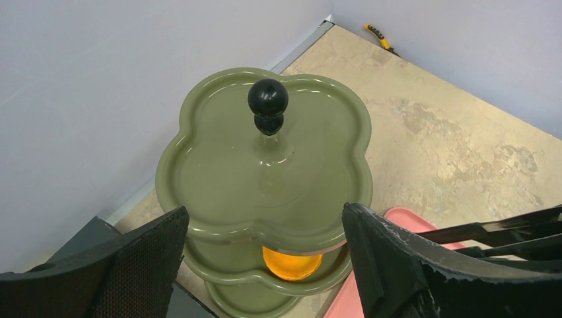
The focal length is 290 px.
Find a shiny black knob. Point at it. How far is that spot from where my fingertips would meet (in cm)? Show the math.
Where the fingertips would meet: at (270, 210), depth ~ 14.8 cm
Shiny black knob: at (268, 95), depth ~ 19.8 cm
Ahead = object depth - fingertip depth = 19.8 - 14.8 = 5.0 cm
Right of the fingertips ~ -0.4 cm
Down from the fingertips ~ -7.1 cm
Straight-line distance = sqrt(ahead**2 + right**2 + down**2) = sqrt(5.0**2 + (-0.4)**2 + (-7.1)**2) = 8.7 cm
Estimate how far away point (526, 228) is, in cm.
26.4
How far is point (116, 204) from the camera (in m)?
0.48
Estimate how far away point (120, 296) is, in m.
0.08
